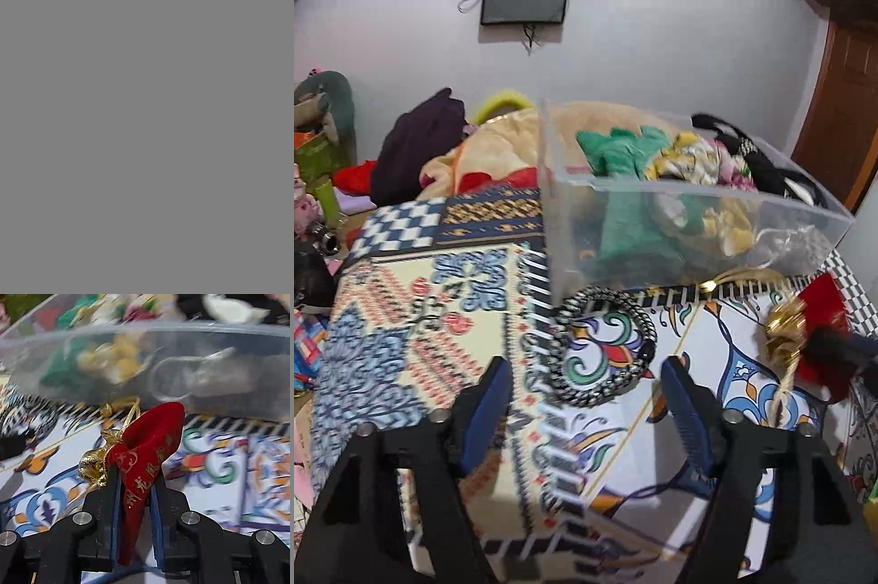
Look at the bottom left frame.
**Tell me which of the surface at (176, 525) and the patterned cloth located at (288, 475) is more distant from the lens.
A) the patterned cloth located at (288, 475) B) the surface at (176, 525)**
A

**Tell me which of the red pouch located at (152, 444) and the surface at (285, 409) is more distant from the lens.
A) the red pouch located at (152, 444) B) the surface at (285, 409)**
B

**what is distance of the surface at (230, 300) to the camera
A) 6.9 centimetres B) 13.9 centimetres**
B

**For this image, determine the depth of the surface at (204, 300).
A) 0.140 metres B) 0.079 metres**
A

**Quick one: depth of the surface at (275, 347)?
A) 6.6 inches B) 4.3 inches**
B

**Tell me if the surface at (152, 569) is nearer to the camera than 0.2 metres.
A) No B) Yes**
B

